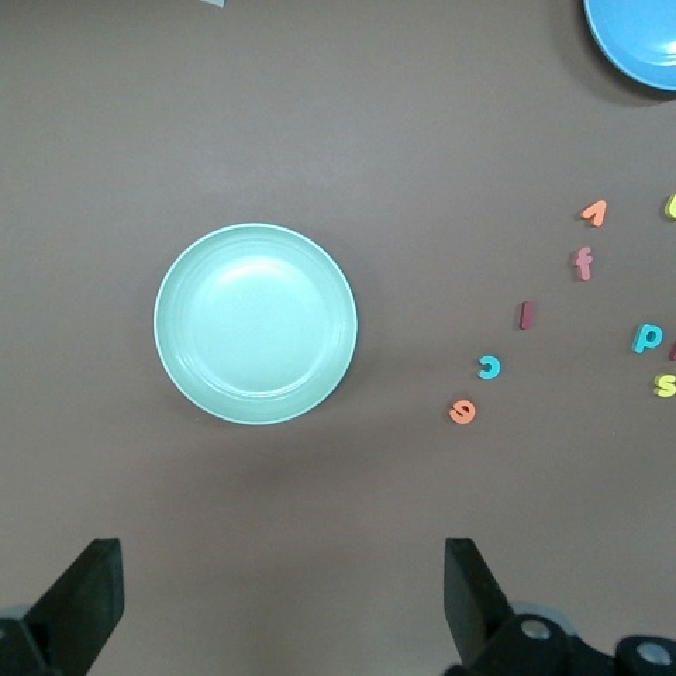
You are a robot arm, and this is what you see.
- estimated width of the green plate (m): 0.20
- the green plate depth (m): 0.55
